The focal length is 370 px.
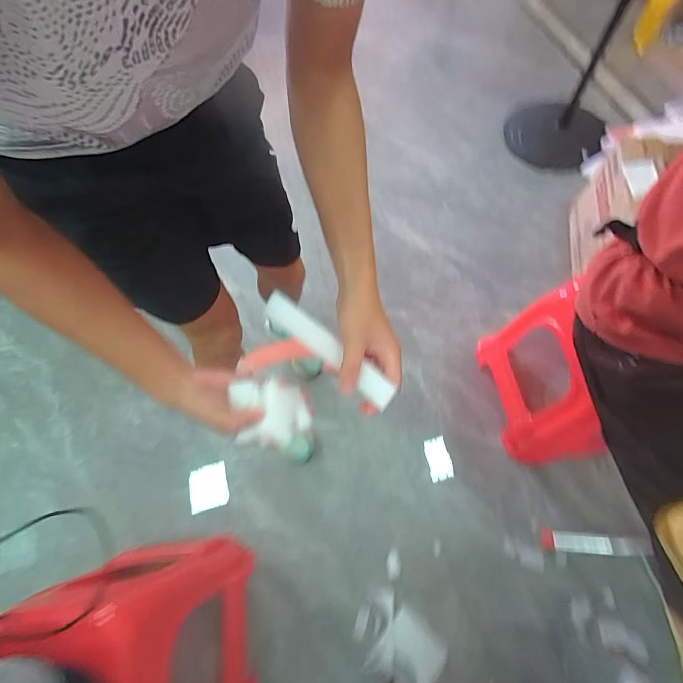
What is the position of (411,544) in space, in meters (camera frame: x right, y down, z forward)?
(0.188, 0.542, 0.982)

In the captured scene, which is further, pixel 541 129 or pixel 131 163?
pixel 541 129

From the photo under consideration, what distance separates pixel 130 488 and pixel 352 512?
0.654 m

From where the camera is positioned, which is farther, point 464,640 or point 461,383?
point 461,383

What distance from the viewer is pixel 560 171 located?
1427 mm

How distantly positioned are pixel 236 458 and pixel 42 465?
61.9 cm

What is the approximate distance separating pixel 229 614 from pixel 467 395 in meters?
0.846

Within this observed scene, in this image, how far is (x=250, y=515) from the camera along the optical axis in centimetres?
104.0

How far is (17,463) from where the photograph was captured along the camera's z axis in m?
1.147

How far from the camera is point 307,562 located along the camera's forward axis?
0.984 metres

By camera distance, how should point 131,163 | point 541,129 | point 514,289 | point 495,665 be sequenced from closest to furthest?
point 131,163, point 495,665, point 514,289, point 541,129

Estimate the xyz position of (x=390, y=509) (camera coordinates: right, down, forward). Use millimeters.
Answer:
(137, 469, 1022)

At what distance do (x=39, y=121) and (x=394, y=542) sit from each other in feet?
3.502

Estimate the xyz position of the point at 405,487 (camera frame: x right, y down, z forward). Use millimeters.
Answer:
(181, 415, 1041)

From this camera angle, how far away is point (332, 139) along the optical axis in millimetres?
396

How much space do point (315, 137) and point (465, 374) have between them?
3.125ft

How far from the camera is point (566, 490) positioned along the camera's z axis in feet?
3.322

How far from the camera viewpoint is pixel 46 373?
49.37 inches

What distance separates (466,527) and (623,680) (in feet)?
1.433

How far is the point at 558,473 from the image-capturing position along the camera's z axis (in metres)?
1.034

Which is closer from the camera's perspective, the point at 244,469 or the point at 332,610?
the point at 332,610

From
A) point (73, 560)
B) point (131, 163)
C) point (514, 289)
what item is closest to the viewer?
point (131, 163)

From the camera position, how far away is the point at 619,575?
918 mm
